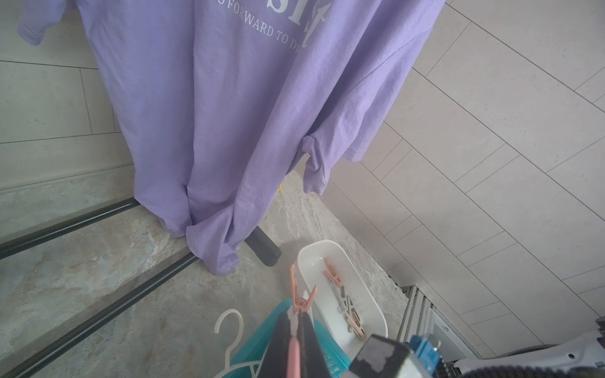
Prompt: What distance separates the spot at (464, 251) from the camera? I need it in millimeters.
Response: From the lens, the spot at (464, 251) is about 608 millimeters away.

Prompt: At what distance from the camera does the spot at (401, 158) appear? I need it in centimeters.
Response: The spot at (401, 158) lies at roughly 63.2 centimeters from the camera.

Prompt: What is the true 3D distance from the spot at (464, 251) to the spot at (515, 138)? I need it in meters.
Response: Straight-line distance, the spot at (464, 251) to the spot at (515, 138): 0.301 meters.

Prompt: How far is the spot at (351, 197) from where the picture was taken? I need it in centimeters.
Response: The spot at (351, 197) sits 75.9 centimeters from the camera.

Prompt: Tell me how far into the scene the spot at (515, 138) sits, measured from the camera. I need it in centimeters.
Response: Along the camera's viewing axis, the spot at (515, 138) is 48.7 centimeters out.

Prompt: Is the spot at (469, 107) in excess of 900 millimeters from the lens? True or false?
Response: false

